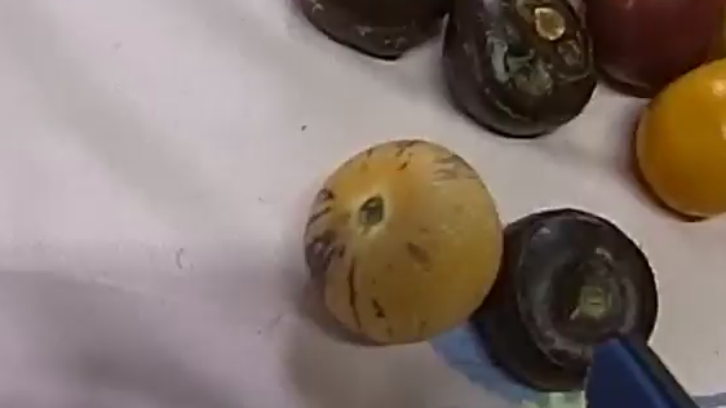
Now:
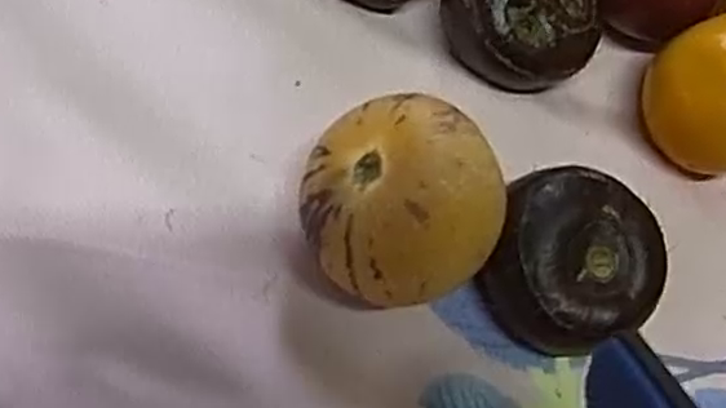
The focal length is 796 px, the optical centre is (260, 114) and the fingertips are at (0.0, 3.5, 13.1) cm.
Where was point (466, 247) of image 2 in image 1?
[465, 287]
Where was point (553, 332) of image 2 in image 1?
[548, 368]
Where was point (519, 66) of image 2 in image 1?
[518, 113]
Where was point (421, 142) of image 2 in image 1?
[423, 188]
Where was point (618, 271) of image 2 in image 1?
[610, 310]
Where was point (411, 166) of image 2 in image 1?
[412, 211]
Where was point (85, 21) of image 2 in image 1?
[99, 63]
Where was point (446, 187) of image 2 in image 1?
[446, 231]
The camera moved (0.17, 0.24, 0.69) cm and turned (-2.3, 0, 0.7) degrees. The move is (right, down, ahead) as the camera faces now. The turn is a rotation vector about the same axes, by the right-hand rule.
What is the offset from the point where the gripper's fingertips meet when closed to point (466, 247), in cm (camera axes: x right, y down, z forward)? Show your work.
In image 1: (465, 287)
Lens distortion: small
Corrected for the turn = (465, 287) rotated by (2.3, 0, -0.7) degrees = (465, 251)
Disparity in y = 251 - 247 = 4 px, too small to triangulate
Depth by eye: about 14.8 cm
Right of the camera: about 4.0 cm
Down from the camera: about 2.5 cm
Offset = (right, down, depth) - fingertips = (4.0, 2.5, 14.8) - (0.0, 3.5, 13.1) = (4.0, -1.0, 1.7) cm
If I closed now, would that point be between the fingertips? no
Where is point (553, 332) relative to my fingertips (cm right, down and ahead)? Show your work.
In image 1: (548, 368)
Lens distortion: too large to triangulate
Depth by eye: about 15.7 cm
Right of the camera: about 6.2 cm
Down from the camera: about 4.6 cm
Offset = (right, down, depth) - fingertips = (6.2, 4.6, 15.7) - (0.0, 3.5, 13.1) = (6.2, 1.1, 2.6) cm
If I closed now, would that point be between the fingertips? no
